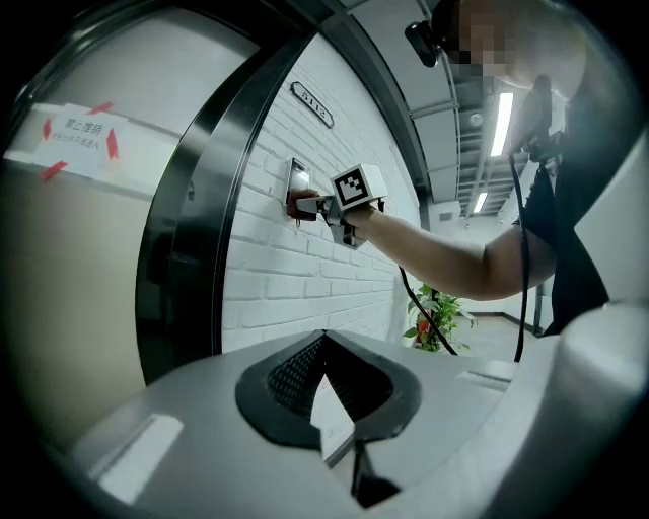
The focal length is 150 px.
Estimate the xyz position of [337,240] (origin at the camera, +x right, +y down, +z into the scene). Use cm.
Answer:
(2.7, -3.8, 33.6)

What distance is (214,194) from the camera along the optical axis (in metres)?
0.230

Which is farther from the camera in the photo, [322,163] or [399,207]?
[399,207]

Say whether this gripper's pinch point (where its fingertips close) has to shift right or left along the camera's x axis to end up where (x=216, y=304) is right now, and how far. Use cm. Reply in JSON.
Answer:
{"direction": "left", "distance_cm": 20.7}

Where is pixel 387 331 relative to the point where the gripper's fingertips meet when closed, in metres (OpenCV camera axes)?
(0.485, 0.532, 0.976)

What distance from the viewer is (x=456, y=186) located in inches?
100.47

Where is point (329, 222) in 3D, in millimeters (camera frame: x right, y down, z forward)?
(8, -72, 307)

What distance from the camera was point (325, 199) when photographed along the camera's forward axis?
29.8 centimetres

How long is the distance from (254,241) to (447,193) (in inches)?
167.66

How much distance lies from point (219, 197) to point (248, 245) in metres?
0.122

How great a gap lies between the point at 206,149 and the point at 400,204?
1.783m

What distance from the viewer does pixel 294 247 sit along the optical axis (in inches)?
16.74

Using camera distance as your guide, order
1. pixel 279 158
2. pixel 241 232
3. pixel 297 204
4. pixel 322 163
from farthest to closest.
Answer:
pixel 322 163 > pixel 279 158 > pixel 297 204 > pixel 241 232

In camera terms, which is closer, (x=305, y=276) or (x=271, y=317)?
(x=271, y=317)

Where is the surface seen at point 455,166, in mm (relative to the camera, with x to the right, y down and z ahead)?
(2388, -1667, 2042)

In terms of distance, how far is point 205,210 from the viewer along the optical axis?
220 millimetres

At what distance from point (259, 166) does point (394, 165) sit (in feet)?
6.275

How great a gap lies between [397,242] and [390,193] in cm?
128.5

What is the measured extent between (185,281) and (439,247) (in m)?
0.412

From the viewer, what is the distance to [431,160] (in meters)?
2.103

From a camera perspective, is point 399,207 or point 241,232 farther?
point 399,207

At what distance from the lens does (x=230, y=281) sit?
11.32 inches

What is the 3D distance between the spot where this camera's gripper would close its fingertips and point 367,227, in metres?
0.223

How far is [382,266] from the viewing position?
0.984m

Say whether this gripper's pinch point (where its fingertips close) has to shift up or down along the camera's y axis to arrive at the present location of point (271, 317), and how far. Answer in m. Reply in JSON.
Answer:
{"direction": "down", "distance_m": 0.097}

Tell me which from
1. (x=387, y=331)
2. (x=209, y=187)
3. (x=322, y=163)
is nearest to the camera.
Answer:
(x=209, y=187)

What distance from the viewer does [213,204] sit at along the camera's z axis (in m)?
0.230
